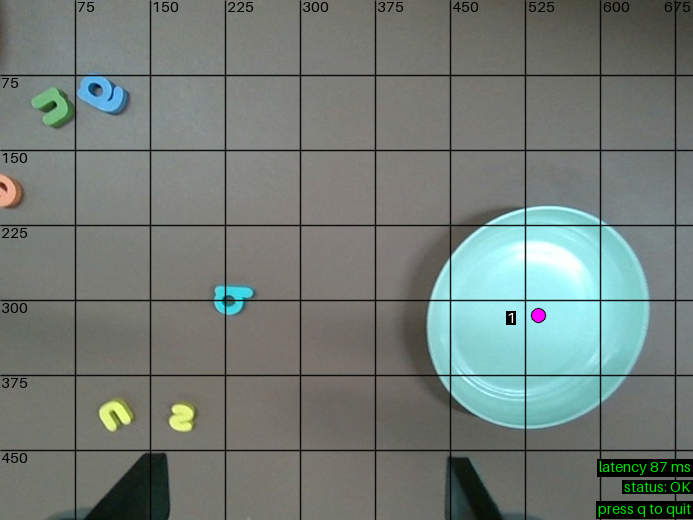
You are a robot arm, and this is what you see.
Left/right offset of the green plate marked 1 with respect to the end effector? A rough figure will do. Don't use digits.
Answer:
Right nineteen centimetres.
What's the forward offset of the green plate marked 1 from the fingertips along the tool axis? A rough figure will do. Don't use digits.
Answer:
Twenty-six centimetres.
